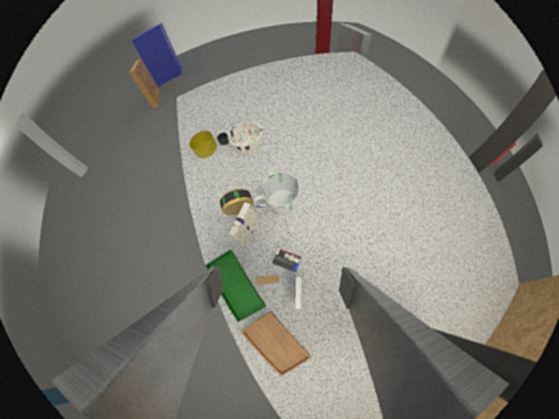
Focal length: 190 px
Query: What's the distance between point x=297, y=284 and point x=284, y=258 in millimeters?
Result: 108
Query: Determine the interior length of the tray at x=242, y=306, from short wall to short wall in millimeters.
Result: 164
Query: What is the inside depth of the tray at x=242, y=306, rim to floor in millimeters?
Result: 21
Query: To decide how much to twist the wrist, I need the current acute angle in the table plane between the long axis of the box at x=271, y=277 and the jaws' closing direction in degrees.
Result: 10
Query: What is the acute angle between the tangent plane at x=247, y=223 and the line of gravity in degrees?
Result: 1
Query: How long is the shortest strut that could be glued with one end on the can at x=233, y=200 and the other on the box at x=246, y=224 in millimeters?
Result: 24
